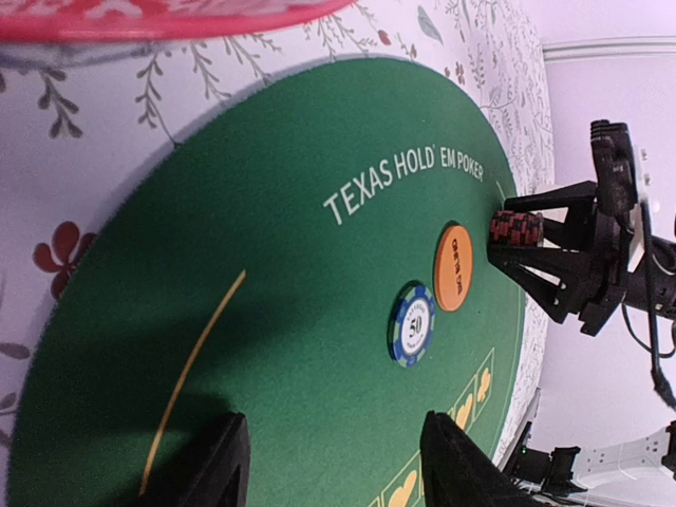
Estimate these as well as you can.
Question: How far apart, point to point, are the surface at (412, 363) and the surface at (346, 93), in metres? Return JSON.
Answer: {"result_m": 0.125}

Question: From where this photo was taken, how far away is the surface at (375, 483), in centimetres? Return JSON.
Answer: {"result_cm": 15.8}

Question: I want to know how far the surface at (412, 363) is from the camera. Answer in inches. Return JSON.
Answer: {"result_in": 6.6}

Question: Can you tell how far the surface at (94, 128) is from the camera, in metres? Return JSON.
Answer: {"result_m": 0.065}

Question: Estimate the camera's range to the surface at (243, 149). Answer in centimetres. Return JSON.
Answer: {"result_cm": 9.4}

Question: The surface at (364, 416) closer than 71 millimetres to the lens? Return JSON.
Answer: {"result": false}

